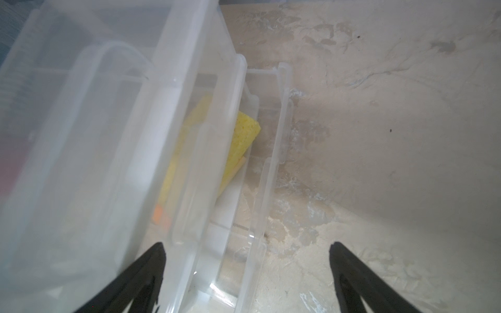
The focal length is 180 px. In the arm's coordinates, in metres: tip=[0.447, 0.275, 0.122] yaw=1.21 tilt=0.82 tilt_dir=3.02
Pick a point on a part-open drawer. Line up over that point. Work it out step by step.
Part-open drawer: pixel (270, 173)
Going straight down, the gripper lands at: (272, 237)
Offset right in the image ≈ 0.002 m
Offset up in the image ≈ 0.065 m
Image right, in the arm's axes = (cos(yaw), sin(yaw)) = (cos(1.21), sin(1.21)) = (0.353, 0.936)
Image up, in the arm's axes = (-sin(yaw), cos(yaw)) = (-0.936, 0.353)
Move = offset right * image right + offset up * image up = 0.002 * (0.353, 0.936) + 0.065 * (-0.936, 0.353) = (-0.060, 0.025) m
Goal = tip + move = (0.447, 0.275) + (-0.060, 0.025) = (0.387, 0.300) m
Length of the move = sqrt((-0.060)^2 + 0.025^2) = 0.065 m
Lined up to begin with (within 0.02 m)? 0.065 >= 0.02, so no
